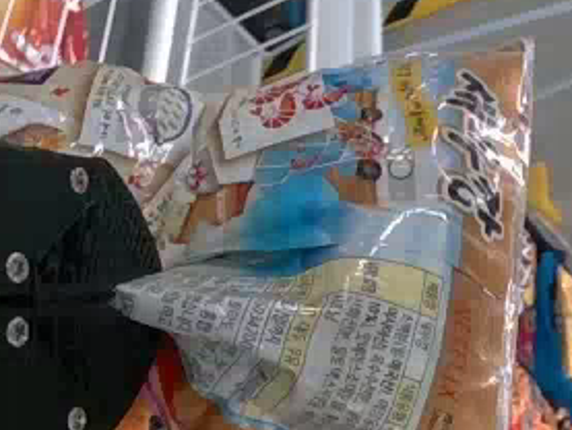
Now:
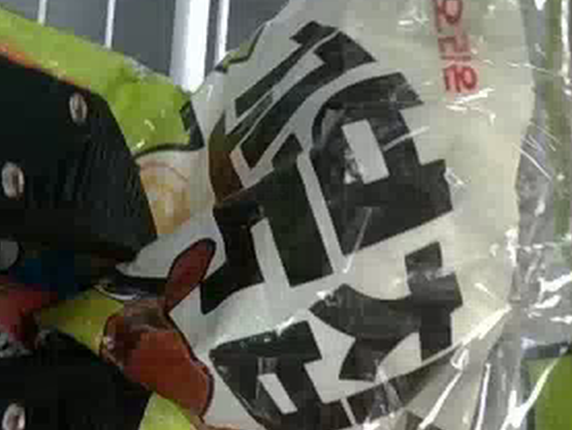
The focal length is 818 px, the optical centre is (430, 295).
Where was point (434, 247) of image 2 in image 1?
out of view
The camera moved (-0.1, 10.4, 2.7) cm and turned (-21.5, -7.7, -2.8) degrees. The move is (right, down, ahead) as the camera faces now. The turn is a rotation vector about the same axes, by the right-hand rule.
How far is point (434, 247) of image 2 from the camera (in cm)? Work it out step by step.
In image 1: out of view, so can't triangulate
Depth by eye ≈ 14.3 cm
